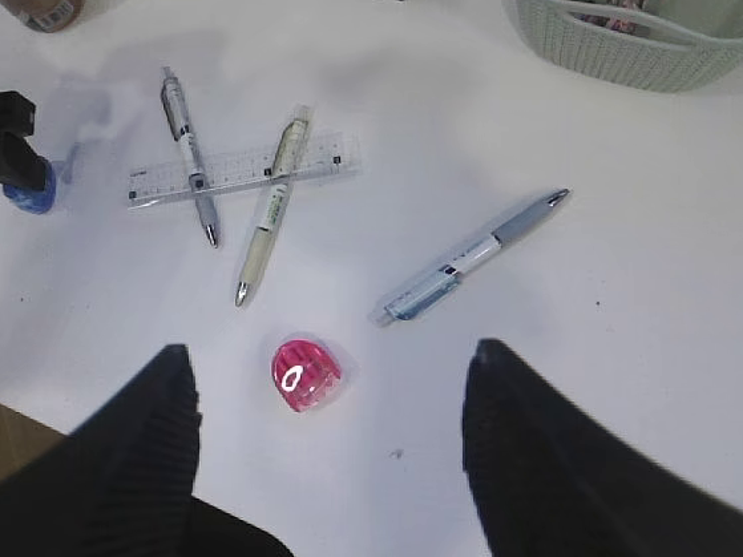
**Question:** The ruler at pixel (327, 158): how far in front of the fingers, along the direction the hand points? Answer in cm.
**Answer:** 33.2cm

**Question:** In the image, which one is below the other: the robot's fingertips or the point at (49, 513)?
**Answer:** the point at (49, 513)

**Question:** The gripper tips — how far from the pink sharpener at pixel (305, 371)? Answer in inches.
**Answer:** 11.5in

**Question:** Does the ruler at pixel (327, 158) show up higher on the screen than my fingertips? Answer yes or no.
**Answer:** yes

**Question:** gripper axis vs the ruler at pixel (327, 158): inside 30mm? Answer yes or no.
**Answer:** no

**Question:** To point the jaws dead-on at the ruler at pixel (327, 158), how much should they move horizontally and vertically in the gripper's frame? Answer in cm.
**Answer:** 0.7cm to the right, 7.4cm down

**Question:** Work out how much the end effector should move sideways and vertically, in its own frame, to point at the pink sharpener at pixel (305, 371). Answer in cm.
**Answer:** 0.9cm to the left, 17.8cm down

